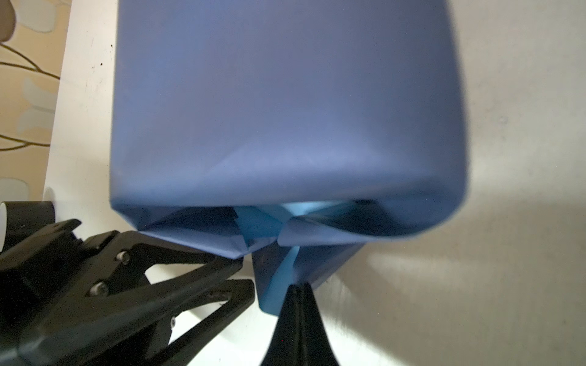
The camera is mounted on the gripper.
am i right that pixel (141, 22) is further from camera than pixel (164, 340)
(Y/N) N
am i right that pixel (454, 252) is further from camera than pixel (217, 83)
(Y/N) Y
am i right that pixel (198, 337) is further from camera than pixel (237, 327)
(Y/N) N
